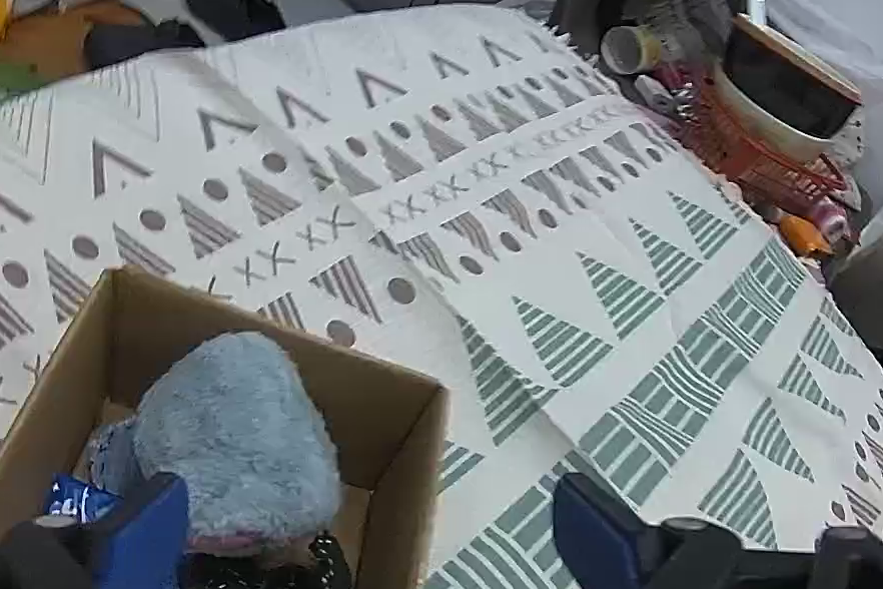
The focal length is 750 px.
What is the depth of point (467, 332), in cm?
42.8
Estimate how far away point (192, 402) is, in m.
0.26
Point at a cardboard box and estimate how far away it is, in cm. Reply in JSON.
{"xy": [138, 324], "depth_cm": 31.0}
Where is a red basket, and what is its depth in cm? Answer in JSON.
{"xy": [717, 138], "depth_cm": 68.8}
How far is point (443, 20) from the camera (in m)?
0.67
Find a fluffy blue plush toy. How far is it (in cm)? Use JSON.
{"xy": [232, 419], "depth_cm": 25.2}
